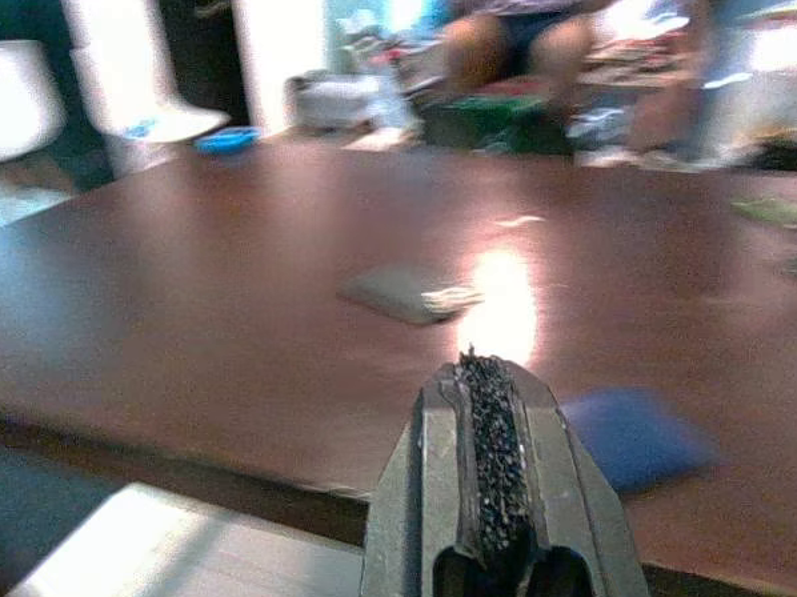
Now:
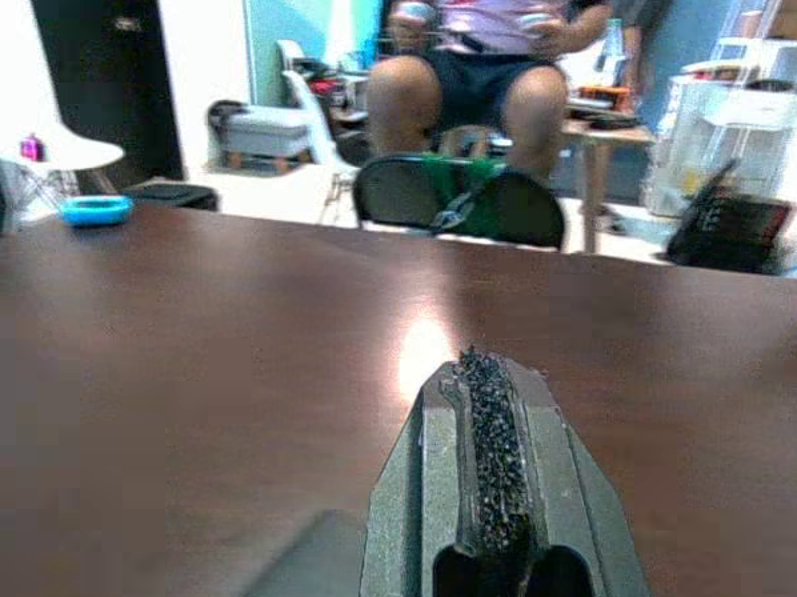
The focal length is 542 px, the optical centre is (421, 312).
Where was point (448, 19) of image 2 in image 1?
out of view
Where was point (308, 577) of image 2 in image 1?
[367, 292]
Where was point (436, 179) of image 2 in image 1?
[478, 116]
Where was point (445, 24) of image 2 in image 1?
out of view
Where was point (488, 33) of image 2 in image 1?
out of view
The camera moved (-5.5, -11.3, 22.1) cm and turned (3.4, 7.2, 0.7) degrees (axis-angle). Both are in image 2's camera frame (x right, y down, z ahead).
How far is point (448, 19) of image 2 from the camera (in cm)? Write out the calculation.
Same point in image 1: out of view, so can't triangulate
Depth ~ 127.1 cm
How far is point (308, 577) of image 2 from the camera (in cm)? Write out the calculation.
Same point in image 1: (367, 292)
Lens distortion: small
With the camera's turn undone = (367, 292) rotated by (-3.4, -7.2, -0.7) degrees = (297, 325)
Shift in y = 325 - 577 = -252 px
Pixels from centre = 325 - 312 = 13 px
Depth = (focal length * move down - pixels from centre * move ahead) / shift = (542 * (-11.3) - 13 * 22.1) / (-252) = (-6124.6 - 287.3) / (-252) = -6411.9 / (-252) = 25.4 cm
